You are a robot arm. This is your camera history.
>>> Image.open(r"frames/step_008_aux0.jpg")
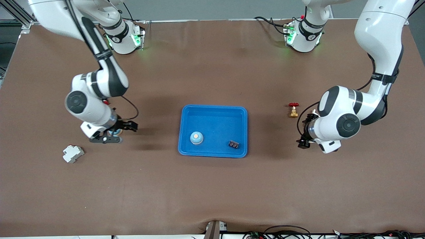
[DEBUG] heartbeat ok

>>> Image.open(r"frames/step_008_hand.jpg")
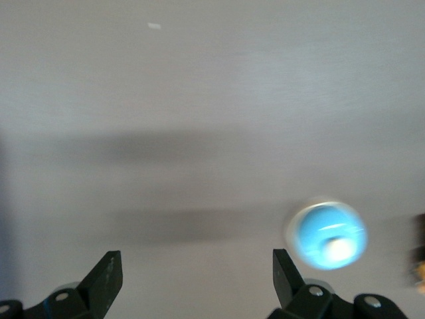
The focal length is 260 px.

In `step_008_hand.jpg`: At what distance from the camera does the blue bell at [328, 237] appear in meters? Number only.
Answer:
0.212
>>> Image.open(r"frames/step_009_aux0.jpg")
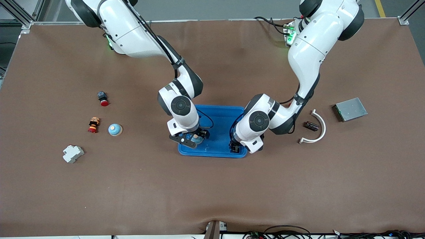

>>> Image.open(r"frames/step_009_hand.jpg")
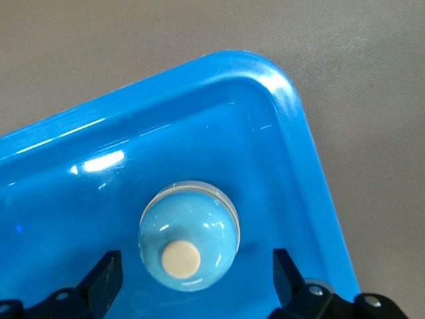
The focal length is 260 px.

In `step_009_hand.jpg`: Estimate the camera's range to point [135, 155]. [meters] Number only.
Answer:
0.165
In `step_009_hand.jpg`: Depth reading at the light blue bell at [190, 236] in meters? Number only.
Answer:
0.131
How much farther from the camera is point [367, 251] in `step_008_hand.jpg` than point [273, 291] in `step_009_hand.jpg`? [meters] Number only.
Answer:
0.081
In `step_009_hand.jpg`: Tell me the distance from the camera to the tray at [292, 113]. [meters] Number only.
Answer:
0.128
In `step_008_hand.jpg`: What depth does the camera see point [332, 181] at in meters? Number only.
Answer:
0.244
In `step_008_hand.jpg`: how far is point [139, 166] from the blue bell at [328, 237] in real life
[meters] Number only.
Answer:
0.180
